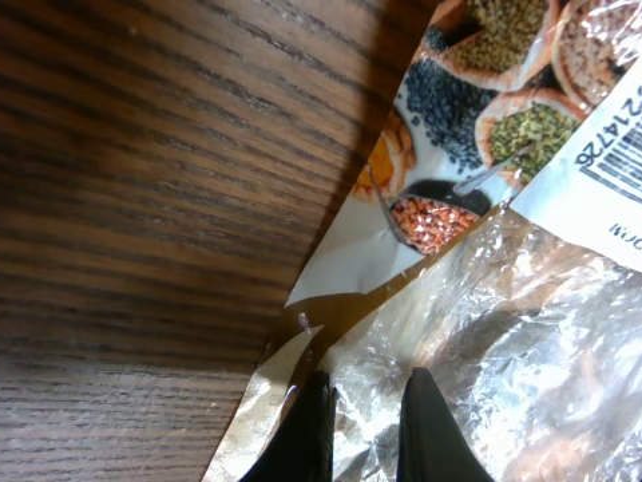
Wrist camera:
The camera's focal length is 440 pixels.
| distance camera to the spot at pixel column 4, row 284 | 6.7 centimeters |
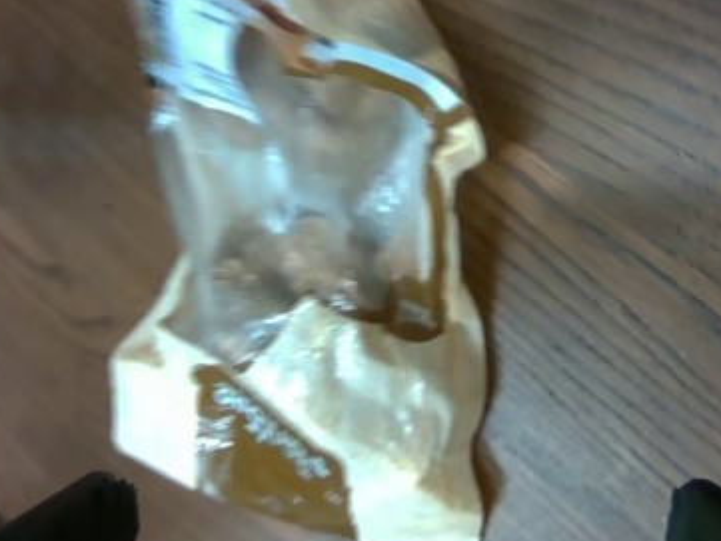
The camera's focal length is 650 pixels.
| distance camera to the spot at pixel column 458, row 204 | 19.7 centimeters |
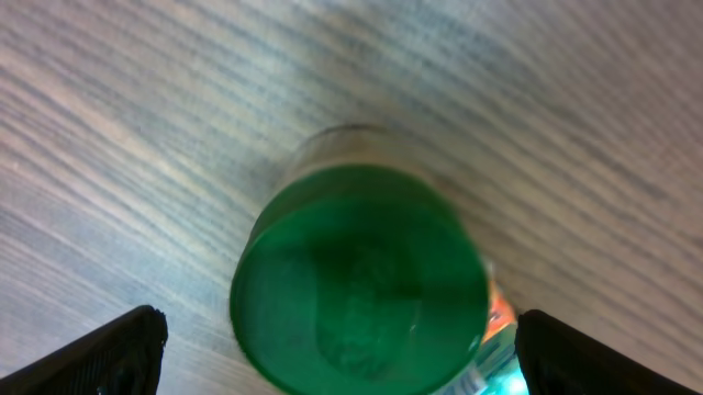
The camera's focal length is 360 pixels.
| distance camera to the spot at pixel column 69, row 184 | 16.4 centimeters |
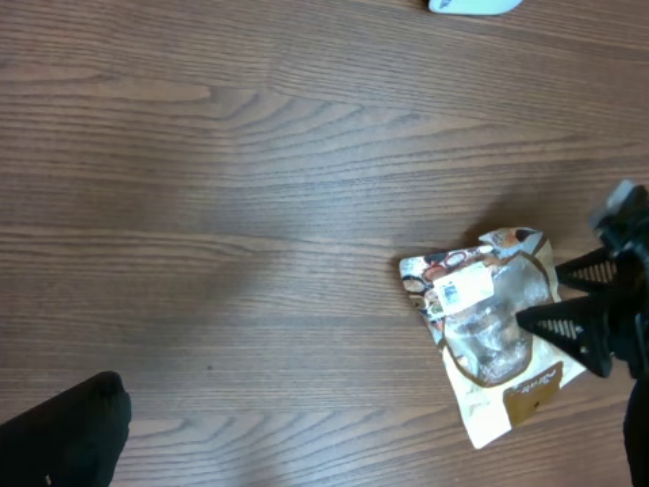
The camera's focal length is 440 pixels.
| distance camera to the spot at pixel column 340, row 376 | 41.2 centimeters |
